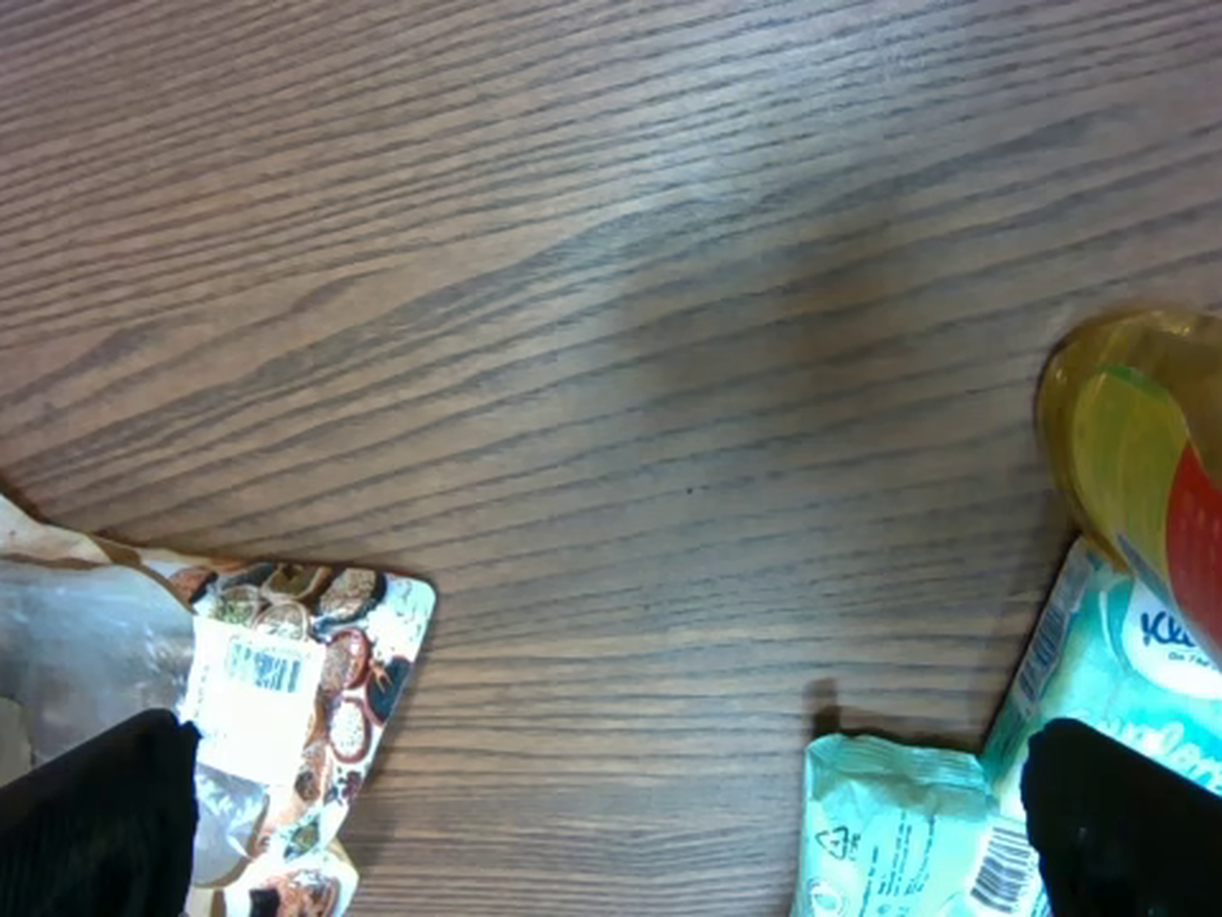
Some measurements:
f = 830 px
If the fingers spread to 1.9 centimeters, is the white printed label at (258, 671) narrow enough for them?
No
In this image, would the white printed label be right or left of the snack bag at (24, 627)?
right
